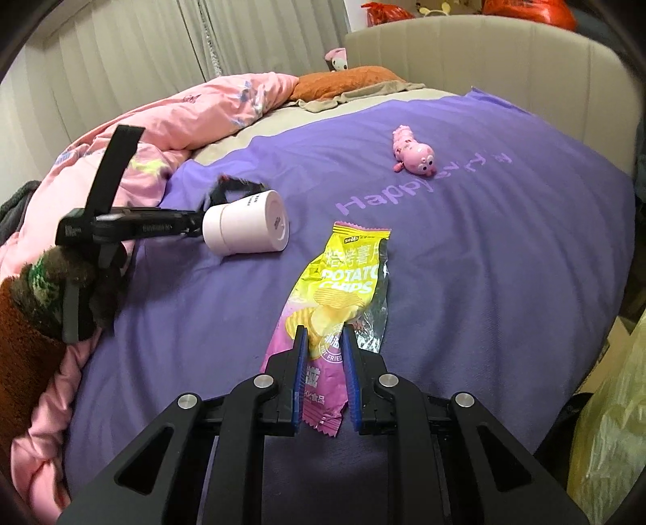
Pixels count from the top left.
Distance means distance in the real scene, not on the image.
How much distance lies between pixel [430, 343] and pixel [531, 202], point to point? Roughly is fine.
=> 19 cm
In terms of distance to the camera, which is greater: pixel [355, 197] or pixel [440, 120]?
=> pixel [440, 120]
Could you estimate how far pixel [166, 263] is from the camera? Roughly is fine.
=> 24 cm
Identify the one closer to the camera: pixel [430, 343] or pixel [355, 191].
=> pixel [430, 343]
